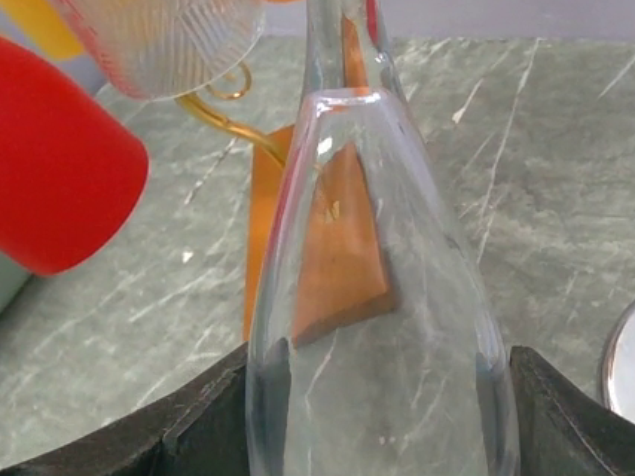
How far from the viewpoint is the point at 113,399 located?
0.504 metres

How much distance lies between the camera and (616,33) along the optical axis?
0.473 metres

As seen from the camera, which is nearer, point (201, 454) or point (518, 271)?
point (201, 454)

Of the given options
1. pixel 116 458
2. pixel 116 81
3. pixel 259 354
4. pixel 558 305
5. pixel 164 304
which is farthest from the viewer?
pixel 164 304

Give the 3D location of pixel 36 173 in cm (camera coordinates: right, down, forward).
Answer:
(-11.2, -2.6, 28.3)

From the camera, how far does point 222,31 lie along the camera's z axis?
0.819 feet

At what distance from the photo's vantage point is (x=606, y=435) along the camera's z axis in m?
0.085

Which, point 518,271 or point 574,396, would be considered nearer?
point 574,396

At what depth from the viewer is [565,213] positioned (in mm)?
404

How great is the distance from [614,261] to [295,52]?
0.420 metres

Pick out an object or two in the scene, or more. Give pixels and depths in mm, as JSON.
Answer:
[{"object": "table", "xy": [607, 148], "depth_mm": 419}]

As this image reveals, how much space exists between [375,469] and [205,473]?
4.0cm

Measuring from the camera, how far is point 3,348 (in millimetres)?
610

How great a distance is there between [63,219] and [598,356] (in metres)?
0.276

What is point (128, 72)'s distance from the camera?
0.848 feet

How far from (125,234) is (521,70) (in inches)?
14.94

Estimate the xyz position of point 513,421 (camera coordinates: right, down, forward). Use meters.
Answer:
(0.041, 0.038, 0.128)

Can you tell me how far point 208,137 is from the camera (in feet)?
2.157
